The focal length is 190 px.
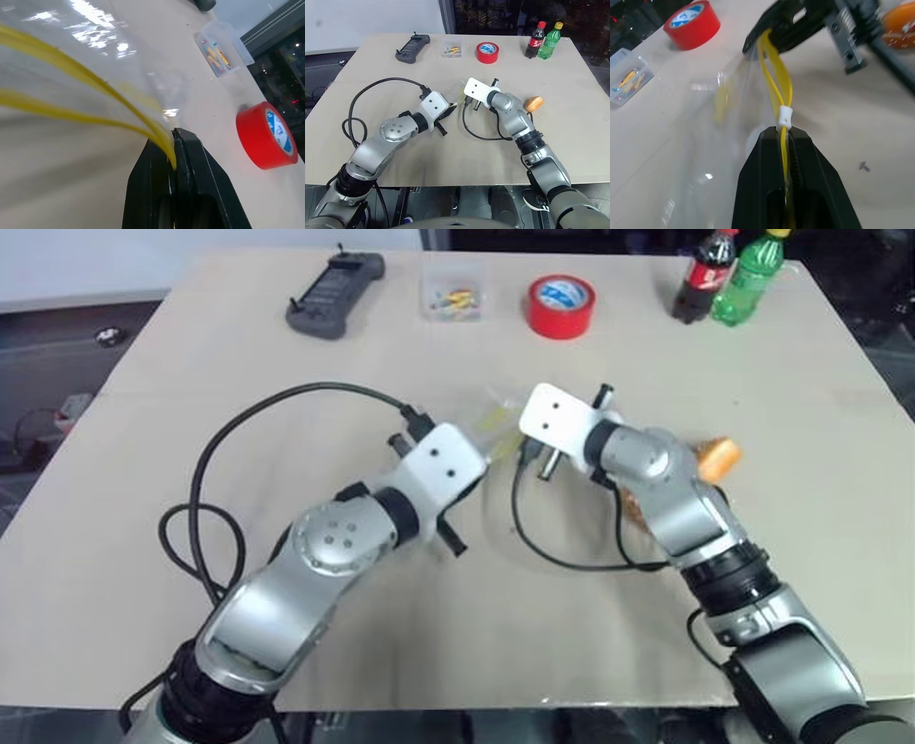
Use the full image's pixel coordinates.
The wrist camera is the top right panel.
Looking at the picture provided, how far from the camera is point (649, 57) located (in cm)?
42.8

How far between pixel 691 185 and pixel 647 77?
0.272 meters

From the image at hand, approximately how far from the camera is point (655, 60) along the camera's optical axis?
0.407 metres

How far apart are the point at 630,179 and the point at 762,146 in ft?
0.782

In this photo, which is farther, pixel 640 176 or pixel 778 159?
pixel 640 176

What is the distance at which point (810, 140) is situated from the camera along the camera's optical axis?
7.5cm

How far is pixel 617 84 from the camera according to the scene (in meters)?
0.385

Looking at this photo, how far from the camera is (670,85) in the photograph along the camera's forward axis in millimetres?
327

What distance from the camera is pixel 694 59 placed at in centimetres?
34.9

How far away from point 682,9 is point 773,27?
0.345m

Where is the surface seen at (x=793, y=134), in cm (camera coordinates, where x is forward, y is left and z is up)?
(8.0, -1.3, -0.7)

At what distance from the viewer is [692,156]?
21.5 cm

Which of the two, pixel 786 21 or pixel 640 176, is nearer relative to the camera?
pixel 786 21

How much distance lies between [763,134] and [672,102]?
0.843 feet

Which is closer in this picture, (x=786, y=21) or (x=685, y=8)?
(x=786, y=21)

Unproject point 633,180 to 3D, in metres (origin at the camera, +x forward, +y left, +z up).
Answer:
(0.229, 0.156, -0.078)

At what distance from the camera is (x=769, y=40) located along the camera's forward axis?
0.532ft
